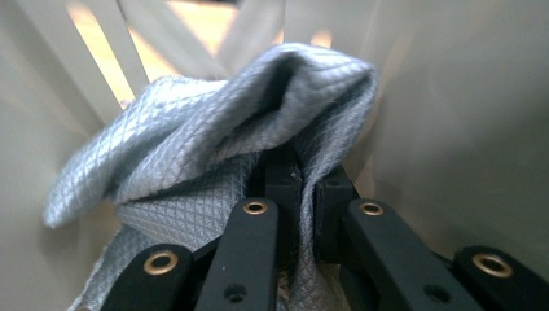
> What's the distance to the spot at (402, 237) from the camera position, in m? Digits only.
0.061
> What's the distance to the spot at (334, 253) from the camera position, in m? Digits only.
0.081
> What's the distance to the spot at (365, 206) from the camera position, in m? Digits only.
0.074
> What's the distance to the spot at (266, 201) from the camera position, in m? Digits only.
0.075
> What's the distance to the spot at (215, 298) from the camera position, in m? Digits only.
0.047
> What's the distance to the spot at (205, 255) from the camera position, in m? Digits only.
0.066
